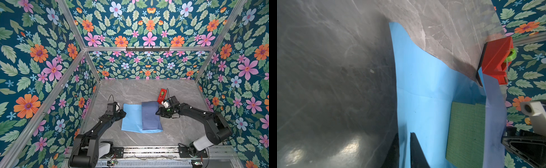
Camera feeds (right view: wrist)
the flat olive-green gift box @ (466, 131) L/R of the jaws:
right
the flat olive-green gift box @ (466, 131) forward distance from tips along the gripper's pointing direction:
2.6 inches
